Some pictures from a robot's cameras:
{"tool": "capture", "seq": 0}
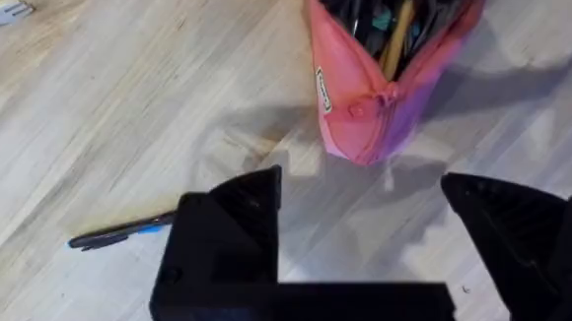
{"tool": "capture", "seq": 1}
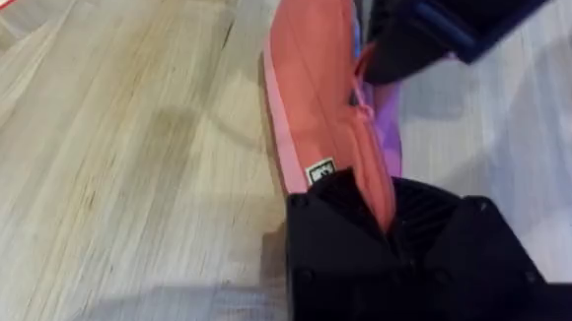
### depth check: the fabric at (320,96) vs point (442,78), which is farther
Point (442,78)

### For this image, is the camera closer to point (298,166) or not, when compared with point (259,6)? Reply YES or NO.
YES

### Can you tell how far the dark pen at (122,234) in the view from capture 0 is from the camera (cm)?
34.7 cm

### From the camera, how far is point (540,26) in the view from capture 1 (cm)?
36.3 cm

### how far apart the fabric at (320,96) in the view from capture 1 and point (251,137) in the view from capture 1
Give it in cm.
9.0 cm

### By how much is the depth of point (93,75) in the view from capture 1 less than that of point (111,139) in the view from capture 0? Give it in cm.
6.4 cm

